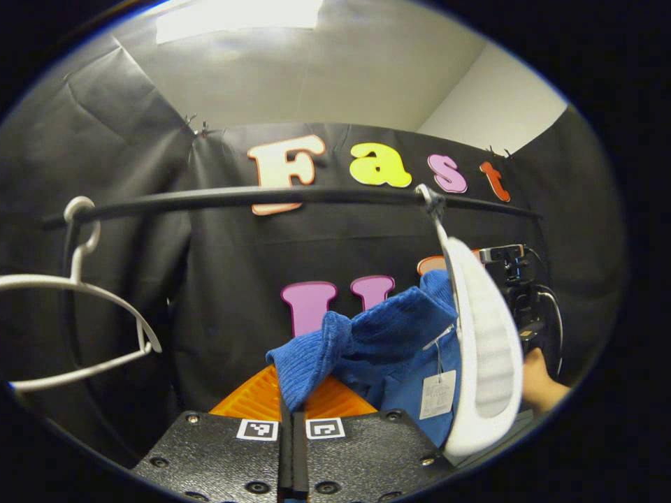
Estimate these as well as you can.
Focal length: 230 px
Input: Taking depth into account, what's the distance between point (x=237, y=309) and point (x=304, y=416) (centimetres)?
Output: It's about 51 centimetres.
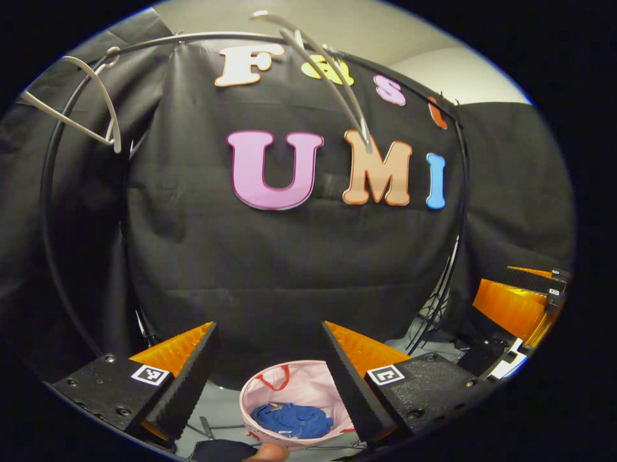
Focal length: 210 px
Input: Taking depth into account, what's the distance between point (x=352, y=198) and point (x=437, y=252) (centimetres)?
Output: It's about 54 centimetres.
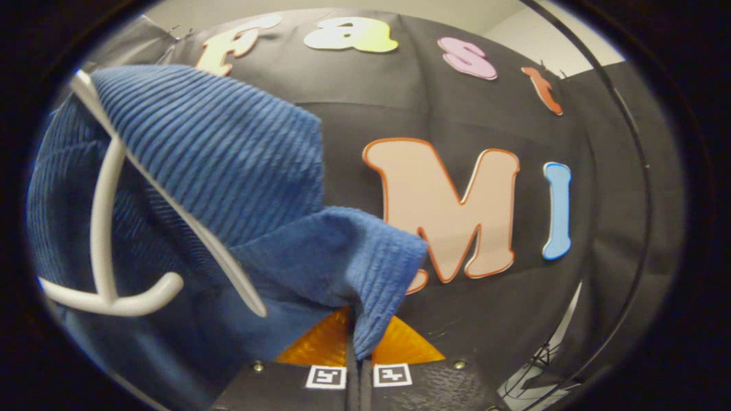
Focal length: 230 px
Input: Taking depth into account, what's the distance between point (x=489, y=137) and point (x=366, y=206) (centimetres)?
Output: It's about 32 centimetres.
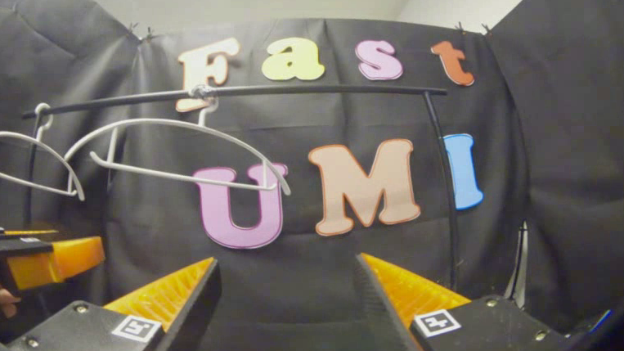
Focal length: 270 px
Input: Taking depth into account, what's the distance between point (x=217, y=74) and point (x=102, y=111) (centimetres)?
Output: It's about 46 centimetres.
